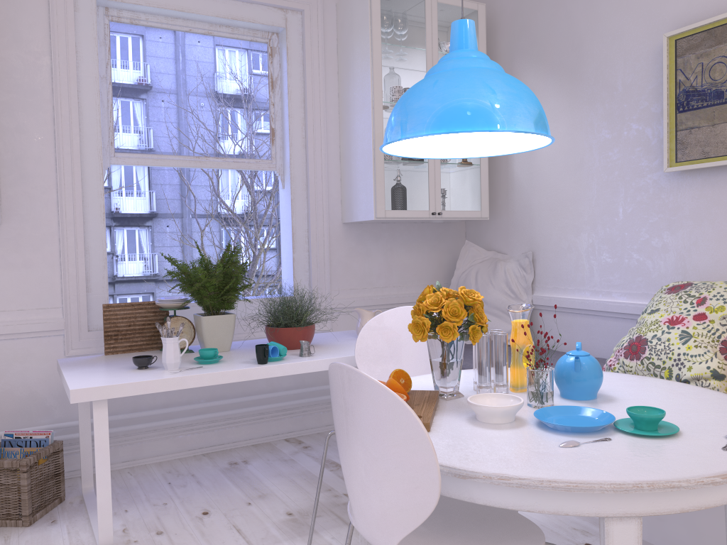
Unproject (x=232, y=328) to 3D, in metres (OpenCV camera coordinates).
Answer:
(-0.60, 0.26, 2.90)

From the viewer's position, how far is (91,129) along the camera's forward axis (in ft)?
10.4

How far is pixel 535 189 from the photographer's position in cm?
370

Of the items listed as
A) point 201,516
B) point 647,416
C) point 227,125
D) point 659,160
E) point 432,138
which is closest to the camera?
point 647,416

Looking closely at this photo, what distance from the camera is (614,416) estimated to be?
157cm

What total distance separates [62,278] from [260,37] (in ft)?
5.77

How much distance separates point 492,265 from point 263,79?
5.87 feet

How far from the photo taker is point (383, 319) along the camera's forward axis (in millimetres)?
2575

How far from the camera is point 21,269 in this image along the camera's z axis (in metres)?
3.00

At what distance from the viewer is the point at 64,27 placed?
10.0 ft

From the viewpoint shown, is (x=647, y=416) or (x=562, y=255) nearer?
(x=647, y=416)

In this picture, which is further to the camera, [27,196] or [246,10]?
[246,10]

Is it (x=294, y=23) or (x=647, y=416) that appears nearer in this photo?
(x=647, y=416)

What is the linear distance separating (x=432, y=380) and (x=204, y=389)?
1723mm

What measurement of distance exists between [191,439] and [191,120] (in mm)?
1757

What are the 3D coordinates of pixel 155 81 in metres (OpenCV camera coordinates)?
(-1.13, -1.03, 3.41)

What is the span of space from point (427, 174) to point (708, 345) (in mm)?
1781

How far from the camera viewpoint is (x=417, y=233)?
4.09 meters

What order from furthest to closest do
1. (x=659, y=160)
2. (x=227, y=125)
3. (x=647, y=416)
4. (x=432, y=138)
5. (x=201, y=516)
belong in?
(x=227, y=125)
(x=659, y=160)
(x=201, y=516)
(x=432, y=138)
(x=647, y=416)

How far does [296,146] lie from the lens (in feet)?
12.2

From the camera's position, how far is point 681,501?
124 centimetres

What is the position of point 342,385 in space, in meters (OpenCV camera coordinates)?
(-0.05, 0.24, 1.36)

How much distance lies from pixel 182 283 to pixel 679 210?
7.55 ft
